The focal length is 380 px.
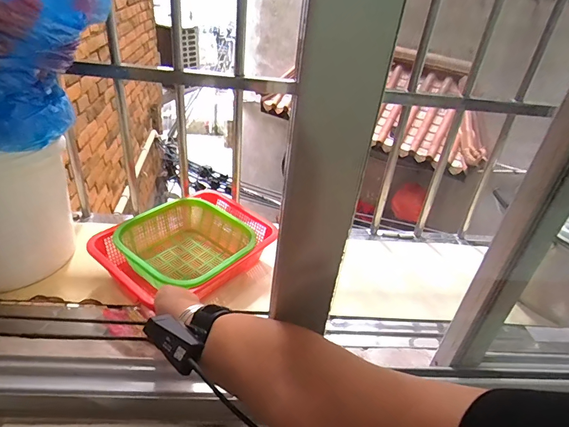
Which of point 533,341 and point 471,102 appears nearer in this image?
point 533,341

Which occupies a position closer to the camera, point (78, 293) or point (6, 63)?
point (6, 63)

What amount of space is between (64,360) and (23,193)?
0.273 metres

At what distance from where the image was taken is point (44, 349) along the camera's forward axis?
1.875 feet

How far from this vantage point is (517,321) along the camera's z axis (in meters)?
0.734

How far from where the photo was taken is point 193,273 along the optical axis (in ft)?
2.347

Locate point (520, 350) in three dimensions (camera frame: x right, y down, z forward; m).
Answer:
(0.416, 0.241, 0.662)

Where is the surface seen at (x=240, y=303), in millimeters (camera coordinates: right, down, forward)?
(-81, 167, 698)

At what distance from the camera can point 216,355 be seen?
1.211 ft

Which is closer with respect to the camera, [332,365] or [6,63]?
[332,365]

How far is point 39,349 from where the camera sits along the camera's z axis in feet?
1.867

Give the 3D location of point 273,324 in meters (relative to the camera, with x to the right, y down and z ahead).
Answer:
(-0.011, 0.104, 0.350)

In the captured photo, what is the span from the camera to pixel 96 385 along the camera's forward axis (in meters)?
0.498

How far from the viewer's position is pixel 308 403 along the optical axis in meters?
0.281

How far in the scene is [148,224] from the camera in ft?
2.447

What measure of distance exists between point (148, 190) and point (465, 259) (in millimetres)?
2416

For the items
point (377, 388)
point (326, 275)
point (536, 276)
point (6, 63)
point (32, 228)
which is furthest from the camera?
point (536, 276)

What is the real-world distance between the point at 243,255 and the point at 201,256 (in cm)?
13.0

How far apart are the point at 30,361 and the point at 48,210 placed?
248mm

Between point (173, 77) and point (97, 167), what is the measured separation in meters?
1.212

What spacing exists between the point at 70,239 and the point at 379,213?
653mm

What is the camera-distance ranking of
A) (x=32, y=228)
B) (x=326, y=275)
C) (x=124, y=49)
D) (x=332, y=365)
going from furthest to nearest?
(x=124, y=49) > (x=32, y=228) > (x=326, y=275) > (x=332, y=365)

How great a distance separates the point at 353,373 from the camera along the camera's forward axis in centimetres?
28.3
